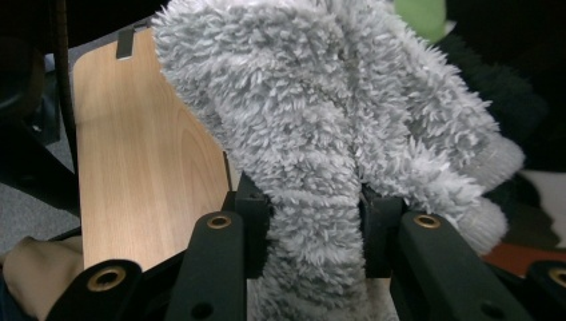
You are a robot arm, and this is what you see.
How far away does the cloth at pixel [321, 121] sit from the point where this was shot?

7.7 centimetres.

Determine whether the point at [351, 94] is positioned at a distance of less than 3 centimetres from the camera. (Y/N)

N

The cloth at pixel [321, 121] from the point at [31, 244], distance?

Looks like 34.5 centimetres.

Compute the depth of the point at [16, 218] in camera coordinates.

It's roughly 104.6 centimetres from the lens.

what is distance between the point at [16, 218] and the point at [239, 23]

About 138.5 centimetres apart.

is the camera less than 3 centimetres away from the point at [482, 224]
(Y/N)

N

What's the depth of the point at [119, 67] in this frame?

36.4 centimetres or so.

Using depth, how far is the point at [351, 94] from the point at [242, 174]?

~3.9 centimetres

